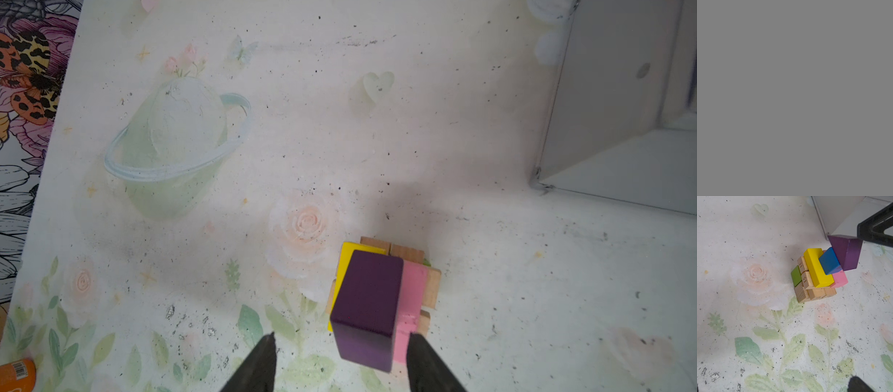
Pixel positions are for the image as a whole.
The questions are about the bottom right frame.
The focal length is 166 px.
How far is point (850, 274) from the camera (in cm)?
39.4
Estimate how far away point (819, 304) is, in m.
0.331
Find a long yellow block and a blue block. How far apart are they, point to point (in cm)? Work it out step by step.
Long yellow block: at (817, 268), depth ≈ 26.2 cm
Blue block: at (830, 261), depth ≈ 25.2 cm
Offset in the image plane ≈ 1.9 cm
Depth offset = 26.2 - 25.2 = 1.0 cm
Distance = √(offset in the image plane² + depth offset²) = √(1.9² + 1.0²) = 2.1 cm
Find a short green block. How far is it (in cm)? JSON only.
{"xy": [796, 276], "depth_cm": 31.7}
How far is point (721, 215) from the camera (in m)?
0.330
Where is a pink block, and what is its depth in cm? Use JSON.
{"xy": [840, 279], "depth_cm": 27.2}
